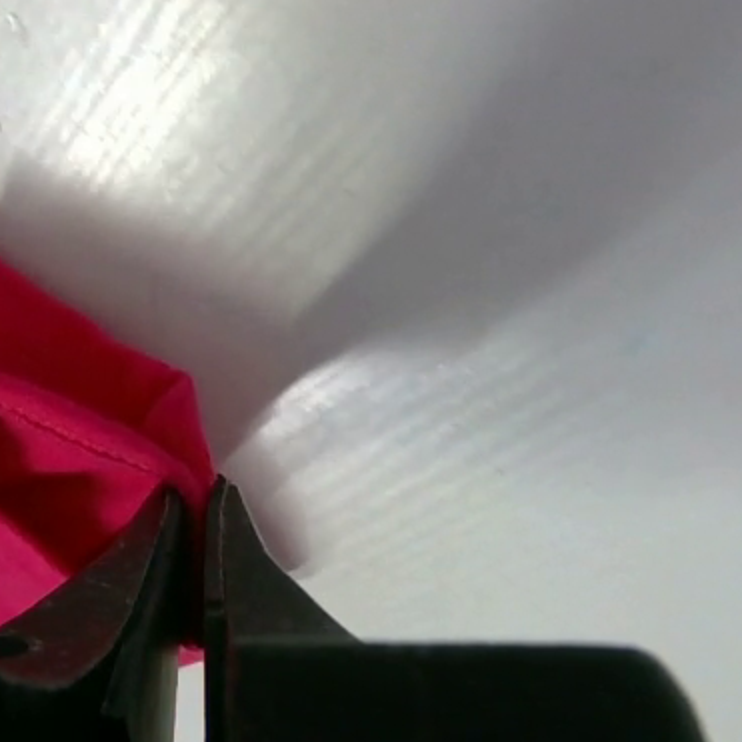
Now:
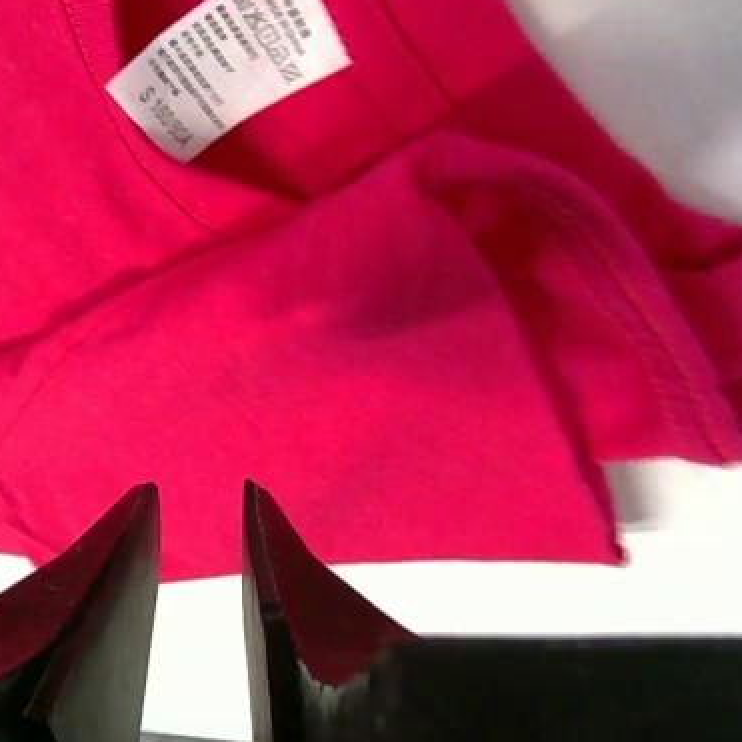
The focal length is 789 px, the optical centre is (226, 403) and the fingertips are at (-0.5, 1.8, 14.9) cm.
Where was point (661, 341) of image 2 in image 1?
[153, 473]
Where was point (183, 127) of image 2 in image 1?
out of view
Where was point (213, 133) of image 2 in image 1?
out of view
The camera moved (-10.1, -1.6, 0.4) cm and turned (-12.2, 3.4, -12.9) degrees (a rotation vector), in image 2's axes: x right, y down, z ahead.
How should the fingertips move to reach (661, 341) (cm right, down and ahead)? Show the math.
In image 1: (153, 473)
Lens distortion: small
Corrected for the turn = (153, 473) rotated by (12.2, -3.4, 12.9) degrees = (110, 282)
Parallax in x = 110 - 661 = -551 px
Pixels from centre = 110 - 226 = -116 px
Depth = (focal length · move right - pixels from centre · move ahead) / parallax = (789 · (-10.1) - (-116) · 0.4) / (-551) = (-7968.9 - (-46.4)) / (-551) = -7922.5 / (-551) = 14.4 cm
Right of the camera = (x - centre x) · depth / focal length = (661 - 226) · 14.4 / 789 = 7.9 cm
Down from the camera = (y - centre y) · depth / focal length = (341 - 403) · 14.4 / 789 = -1.1 cm
Offset = (right, down, depth) - fingertips = (7.9, -1.1, 14.4) - (-0.5, 1.8, 14.9) = (8.4, -2.9, -0.5) cm
Between the fingers? no
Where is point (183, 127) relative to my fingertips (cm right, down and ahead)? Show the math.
In image 1: out of view, so can't triangulate
Depth ≈ 15.9 cm
Right of the camera = (x - centre x) · depth / focal length = (183 - 226) · 15.9 / 789 = -0.9 cm
Down from the camera = (y - centre y) · depth / focal length = (127 - 403) · 15.9 / 789 = -5.6 cm
Offset = (right, down, depth) - fingertips = (-0.9, -5.6, 15.9) - (-0.5, 1.8, 14.9) = (-0.4, -7.4, 1.0) cm
Between the fingers? no
